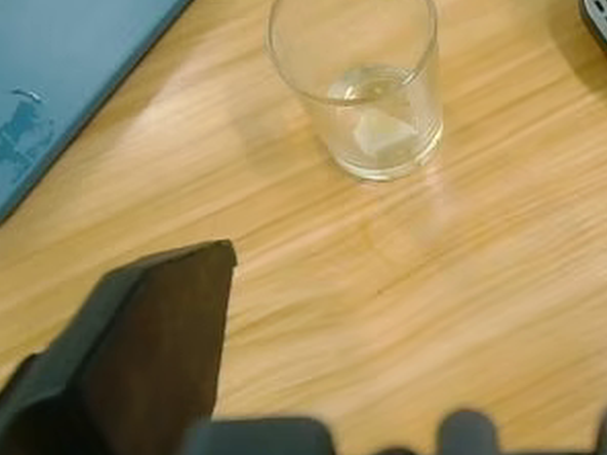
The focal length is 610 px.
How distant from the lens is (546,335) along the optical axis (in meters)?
0.279

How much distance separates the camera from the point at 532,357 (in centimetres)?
27.7

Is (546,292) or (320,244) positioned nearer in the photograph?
(546,292)

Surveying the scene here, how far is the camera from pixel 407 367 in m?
0.294

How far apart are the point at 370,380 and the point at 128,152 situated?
0.188 meters

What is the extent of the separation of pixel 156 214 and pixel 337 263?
103 millimetres

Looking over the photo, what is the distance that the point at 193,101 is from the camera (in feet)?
1.240

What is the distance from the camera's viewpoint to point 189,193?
0.358 metres

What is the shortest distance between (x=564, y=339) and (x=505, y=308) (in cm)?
3.3

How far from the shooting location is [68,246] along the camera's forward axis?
36.7 centimetres

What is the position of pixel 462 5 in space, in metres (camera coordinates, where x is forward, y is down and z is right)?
(0.353, -0.128, 0.091)

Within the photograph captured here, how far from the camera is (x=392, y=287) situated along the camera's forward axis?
309 mm

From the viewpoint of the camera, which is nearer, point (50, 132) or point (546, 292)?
point (546, 292)

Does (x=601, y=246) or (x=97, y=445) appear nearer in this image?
(x=97, y=445)

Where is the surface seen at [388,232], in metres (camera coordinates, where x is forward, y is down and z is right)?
(0.320, 0.002, 0.044)

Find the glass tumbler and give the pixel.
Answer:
(359, 64)

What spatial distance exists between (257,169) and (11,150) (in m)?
0.142

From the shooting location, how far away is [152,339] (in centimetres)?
9.6
